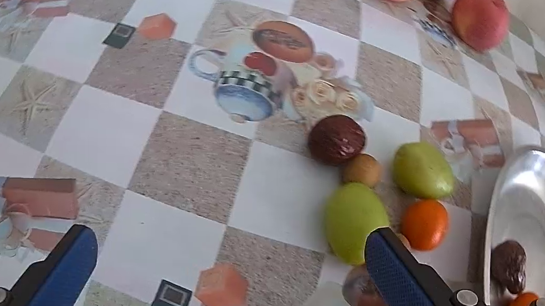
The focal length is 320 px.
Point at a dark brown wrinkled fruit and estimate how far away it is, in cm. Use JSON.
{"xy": [338, 138], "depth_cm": 19.4}
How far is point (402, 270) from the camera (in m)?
0.078
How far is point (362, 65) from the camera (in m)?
0.255
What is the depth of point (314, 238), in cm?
19.4
